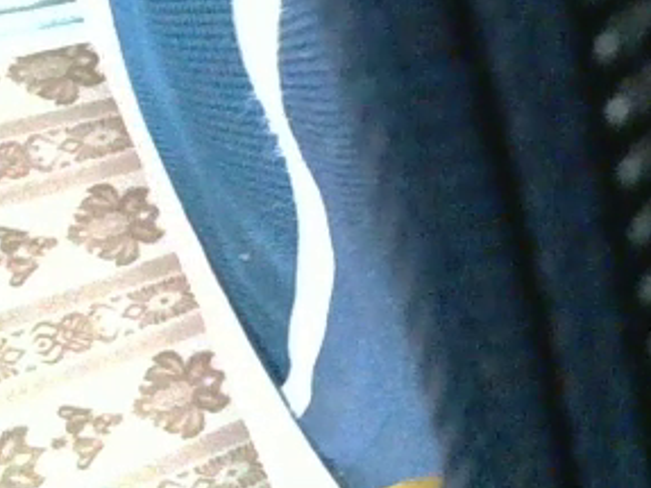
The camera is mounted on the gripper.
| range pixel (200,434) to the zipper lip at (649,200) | 68.1 centimetres |
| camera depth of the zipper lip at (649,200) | 4.8 centimetres |
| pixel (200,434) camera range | 70.4 centimetres |
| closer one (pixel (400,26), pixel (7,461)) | pixel (400,26) |
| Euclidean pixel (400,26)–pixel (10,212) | 70.1 centimetres |
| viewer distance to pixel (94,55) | 75.9 centimetres |
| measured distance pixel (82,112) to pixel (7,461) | 26.9 centimetres |
